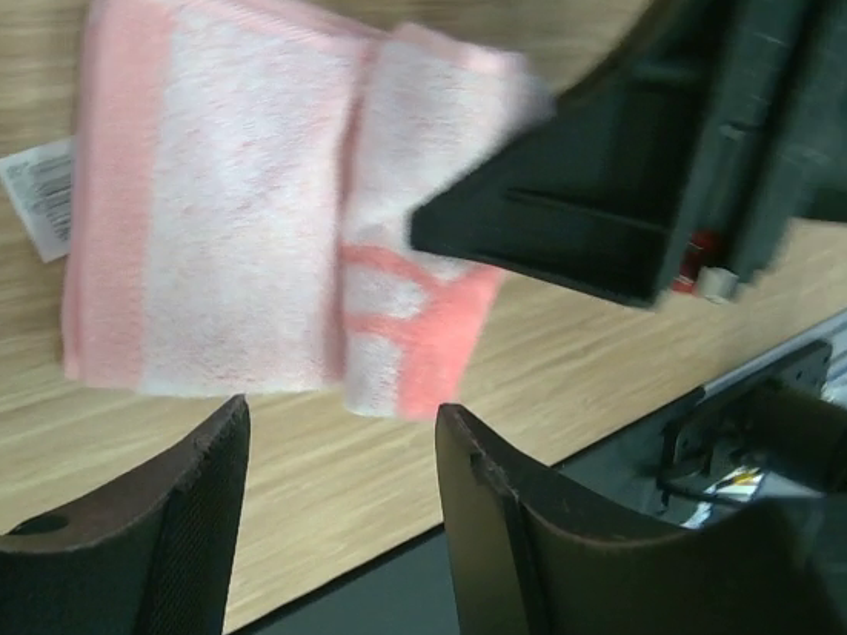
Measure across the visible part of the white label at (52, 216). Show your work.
True size ≈ 3.1 cm
Edge pixels: (31, 148), (65, 255)
Apparent size = √((65 - 31)² + (255 - 148)²) = 112 px
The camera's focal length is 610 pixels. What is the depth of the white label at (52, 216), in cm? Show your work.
Distance = focal length · true size / apparent size = 610 · 3.1 / 112 = 16.9 cm
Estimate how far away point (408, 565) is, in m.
0.300
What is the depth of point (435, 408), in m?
0.210
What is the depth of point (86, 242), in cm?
17.1
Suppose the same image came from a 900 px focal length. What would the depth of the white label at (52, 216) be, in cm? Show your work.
Distance = focal length · true size / apparent size = 900 · 3.1 / 112 = 24.9 cm
